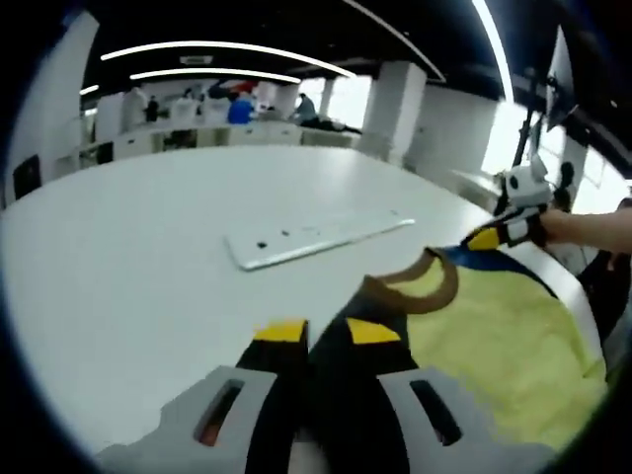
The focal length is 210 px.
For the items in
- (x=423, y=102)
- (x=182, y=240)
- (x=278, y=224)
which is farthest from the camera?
(x=423, y=102)

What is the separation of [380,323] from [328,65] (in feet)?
18.535

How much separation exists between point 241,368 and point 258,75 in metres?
6.819

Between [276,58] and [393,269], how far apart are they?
609.9 cm

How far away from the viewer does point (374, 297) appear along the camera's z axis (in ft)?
0.522

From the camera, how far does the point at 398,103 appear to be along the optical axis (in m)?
3.271

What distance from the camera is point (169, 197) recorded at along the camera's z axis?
25.5 cm

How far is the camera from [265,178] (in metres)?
0.386

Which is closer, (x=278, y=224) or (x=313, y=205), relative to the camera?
(x=278, y=224)

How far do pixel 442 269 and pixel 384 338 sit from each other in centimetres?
16.7

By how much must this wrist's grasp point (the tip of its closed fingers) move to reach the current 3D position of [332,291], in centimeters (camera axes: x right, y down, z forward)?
(0.9, -0.1, 4.5)

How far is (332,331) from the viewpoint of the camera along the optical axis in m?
0.128

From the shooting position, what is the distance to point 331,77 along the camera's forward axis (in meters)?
4.747

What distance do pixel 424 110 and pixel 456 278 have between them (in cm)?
499.2

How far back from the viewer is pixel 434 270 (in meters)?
0.210

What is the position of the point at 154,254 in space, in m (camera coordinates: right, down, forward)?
(-0.165, 0.022, 0.153)

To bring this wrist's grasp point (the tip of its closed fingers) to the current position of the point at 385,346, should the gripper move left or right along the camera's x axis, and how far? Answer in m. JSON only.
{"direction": "right", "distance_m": 0.029}

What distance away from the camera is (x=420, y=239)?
282mm

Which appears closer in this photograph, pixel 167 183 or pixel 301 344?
pixel 301 344

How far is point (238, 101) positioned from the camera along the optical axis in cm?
165.1

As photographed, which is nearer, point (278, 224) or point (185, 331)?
point (185, 331)

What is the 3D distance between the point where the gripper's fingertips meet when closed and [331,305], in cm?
3.3

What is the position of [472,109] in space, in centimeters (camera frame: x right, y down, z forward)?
(306.8, -254.2, 296.5)

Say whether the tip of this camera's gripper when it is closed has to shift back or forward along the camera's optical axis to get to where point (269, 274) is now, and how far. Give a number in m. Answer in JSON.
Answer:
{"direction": "forward", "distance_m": 0.049}

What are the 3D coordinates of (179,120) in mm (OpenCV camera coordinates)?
(-1283, -979, 1328)

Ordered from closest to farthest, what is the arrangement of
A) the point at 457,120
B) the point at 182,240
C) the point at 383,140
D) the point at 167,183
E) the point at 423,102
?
the point at 182,240 < the point at 167,183 < the point at 383,140 < the point at 457,120 < the point at 423,102

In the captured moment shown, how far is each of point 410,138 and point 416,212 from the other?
420.7cm
